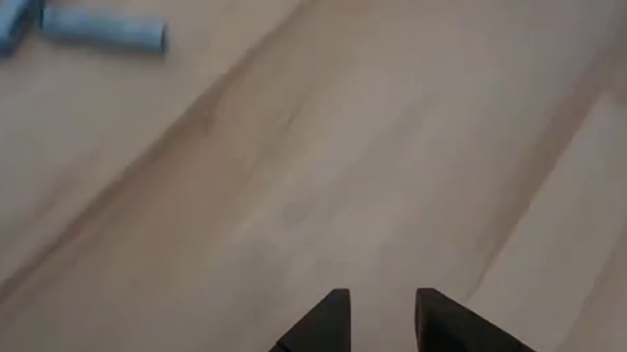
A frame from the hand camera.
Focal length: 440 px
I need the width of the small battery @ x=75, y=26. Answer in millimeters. 12mm.
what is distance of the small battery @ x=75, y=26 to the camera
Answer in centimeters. 16.3cm.
